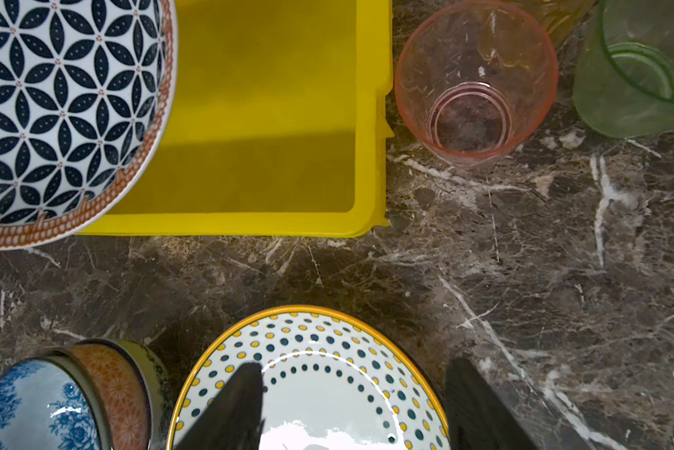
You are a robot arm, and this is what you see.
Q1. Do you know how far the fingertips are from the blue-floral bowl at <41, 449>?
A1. 33.7 centimetres

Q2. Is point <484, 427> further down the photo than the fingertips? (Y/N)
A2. Y

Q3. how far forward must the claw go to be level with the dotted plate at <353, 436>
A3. 8.4 centimetres

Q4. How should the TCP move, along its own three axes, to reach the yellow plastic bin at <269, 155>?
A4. left 7.3 centimetres, then down 3.8 centimetres, then forward 22.9 centimetres

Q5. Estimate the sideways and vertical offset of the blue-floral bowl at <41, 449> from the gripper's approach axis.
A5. left 24.2 centimetres, then down 21.3 centimetres

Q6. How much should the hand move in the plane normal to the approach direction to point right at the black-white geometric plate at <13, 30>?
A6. left 15.8 centimetres, then up 7.1 centimetres

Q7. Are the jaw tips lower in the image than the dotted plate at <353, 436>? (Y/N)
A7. N

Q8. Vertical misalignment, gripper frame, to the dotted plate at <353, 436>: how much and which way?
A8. down 17.6 centimetres

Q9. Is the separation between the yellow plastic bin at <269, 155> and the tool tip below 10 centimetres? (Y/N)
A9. N

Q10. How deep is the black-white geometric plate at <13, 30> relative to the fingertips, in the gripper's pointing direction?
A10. 11.7 centimetres

